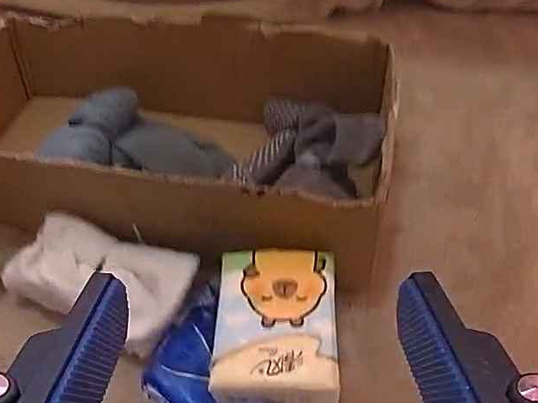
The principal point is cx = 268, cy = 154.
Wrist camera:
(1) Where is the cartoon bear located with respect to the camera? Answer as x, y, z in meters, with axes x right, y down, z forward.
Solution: (0.008, 0.056, 0.208)
